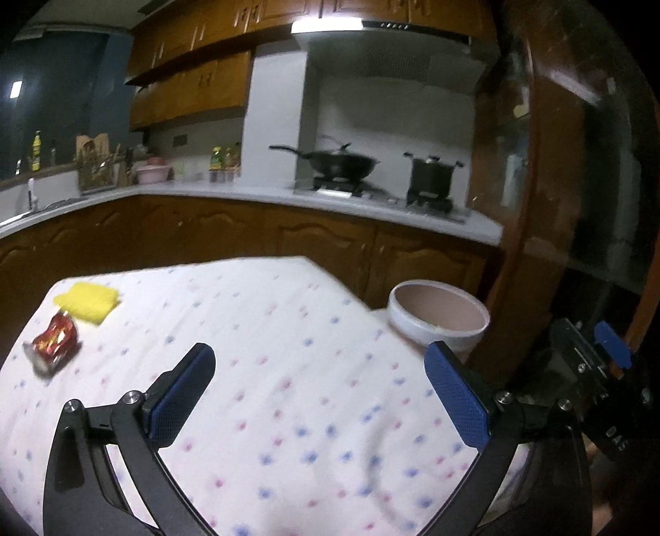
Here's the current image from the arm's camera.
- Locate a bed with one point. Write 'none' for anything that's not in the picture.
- none
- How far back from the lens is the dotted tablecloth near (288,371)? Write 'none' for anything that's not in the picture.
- About 29.4 cm
